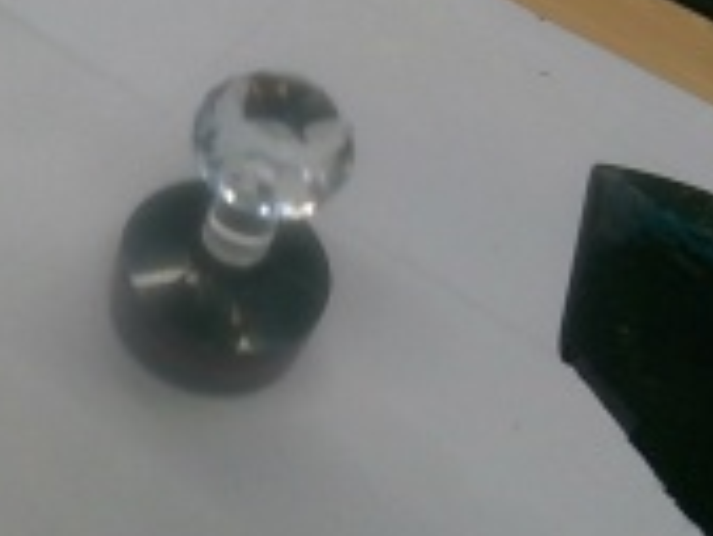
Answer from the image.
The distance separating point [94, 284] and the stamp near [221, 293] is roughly 38 mm.
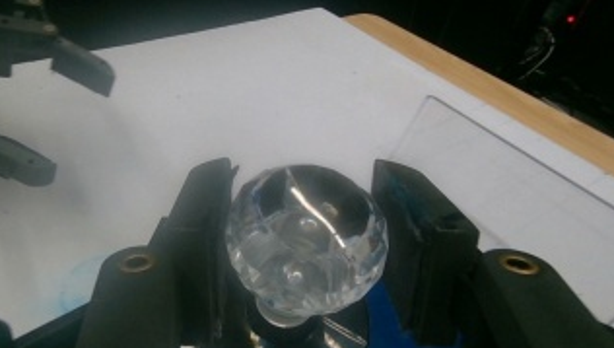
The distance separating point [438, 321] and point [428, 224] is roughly 20 mm.
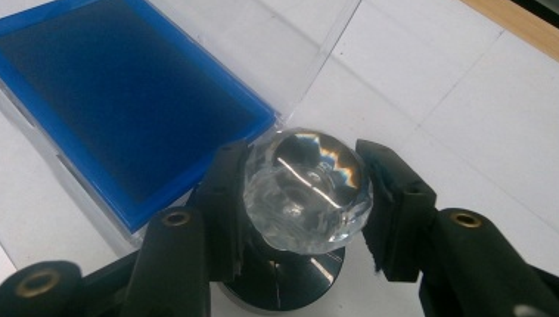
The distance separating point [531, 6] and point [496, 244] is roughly 1683 mm.
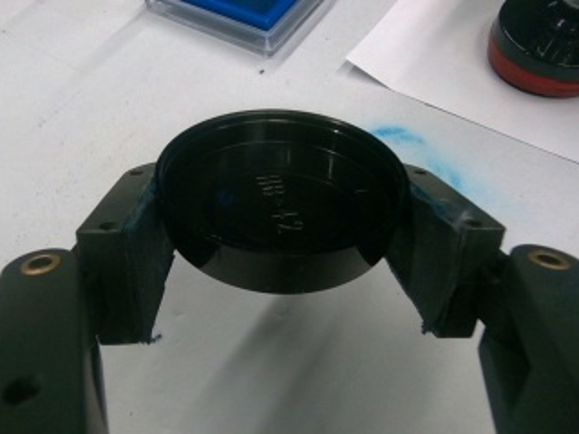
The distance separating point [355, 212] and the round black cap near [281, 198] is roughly 19 mm.
